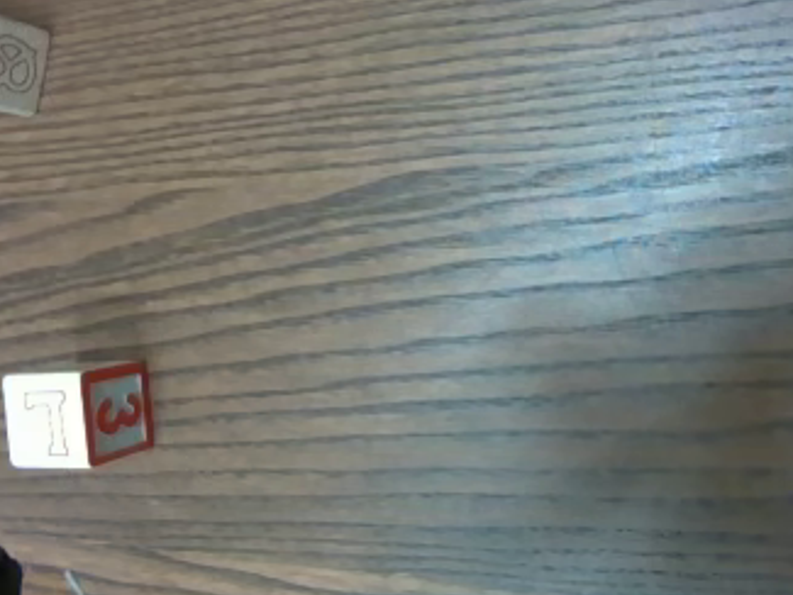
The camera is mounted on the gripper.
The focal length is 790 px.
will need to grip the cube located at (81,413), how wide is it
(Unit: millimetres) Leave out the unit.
29
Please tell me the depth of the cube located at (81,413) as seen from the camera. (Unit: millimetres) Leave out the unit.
234
